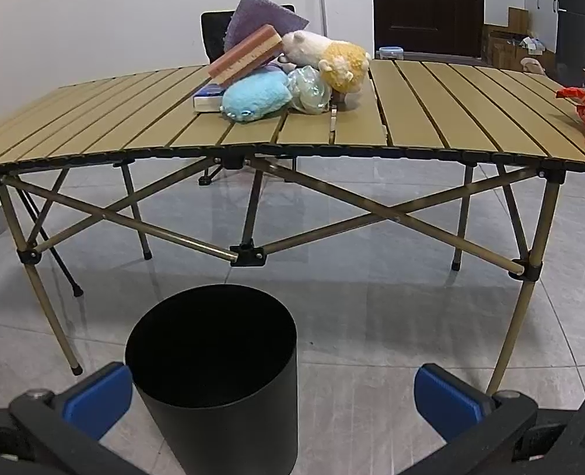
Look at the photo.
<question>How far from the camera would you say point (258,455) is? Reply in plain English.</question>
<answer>It's about 51.5cm away.</answer>
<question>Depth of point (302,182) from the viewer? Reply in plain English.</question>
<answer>Its depth is about 52.1cm.</answer>
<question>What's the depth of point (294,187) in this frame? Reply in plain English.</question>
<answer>Point (294,187) sits about 147.7cm away.</answer>
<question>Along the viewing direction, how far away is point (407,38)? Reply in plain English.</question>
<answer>Approximately 391.1cm.</answer>
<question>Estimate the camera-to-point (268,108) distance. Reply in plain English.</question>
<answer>50.3cm from the camera.</answer>
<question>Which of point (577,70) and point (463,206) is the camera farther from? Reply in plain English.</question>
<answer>The farther one is point (577,70).</answer>
